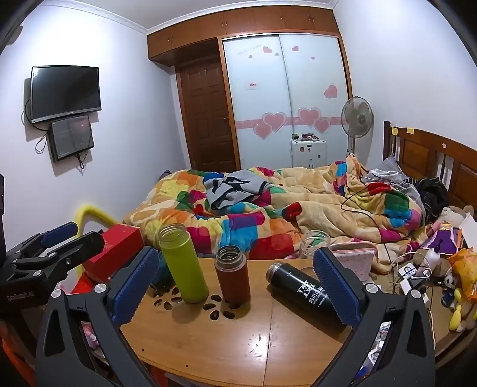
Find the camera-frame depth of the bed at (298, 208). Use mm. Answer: 740 mm
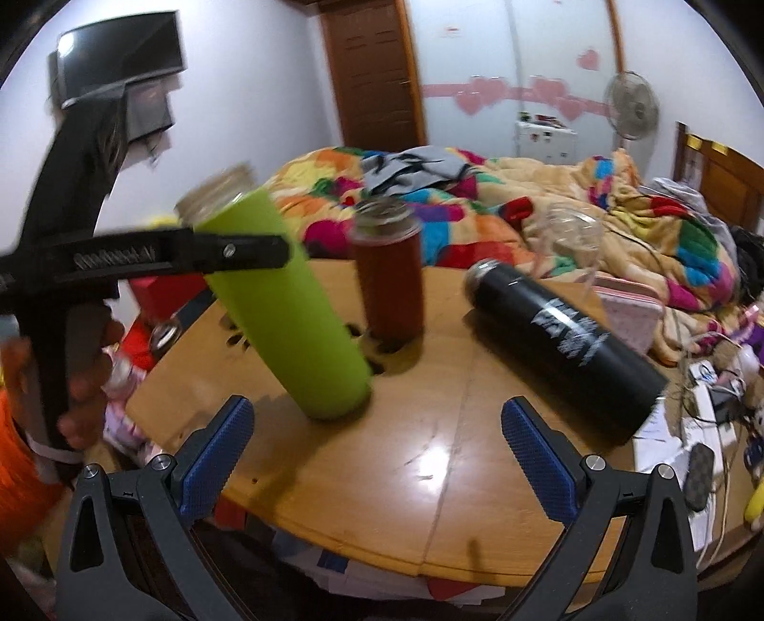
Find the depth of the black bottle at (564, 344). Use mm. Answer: 188 mm
